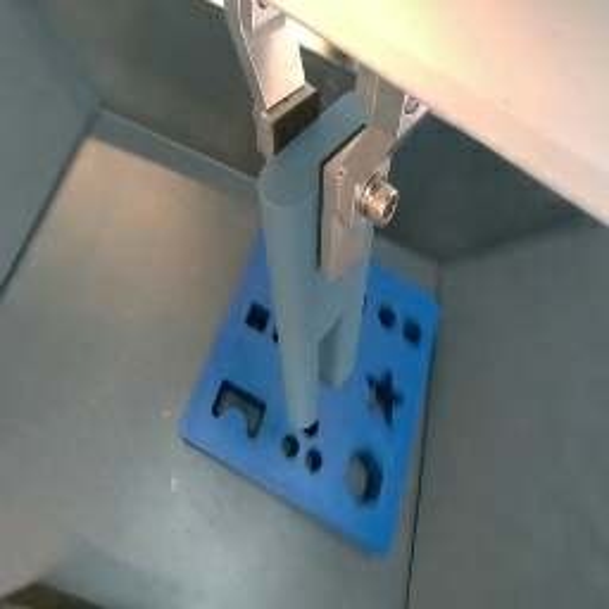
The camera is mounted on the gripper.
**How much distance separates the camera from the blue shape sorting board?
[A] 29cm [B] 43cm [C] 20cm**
[B]

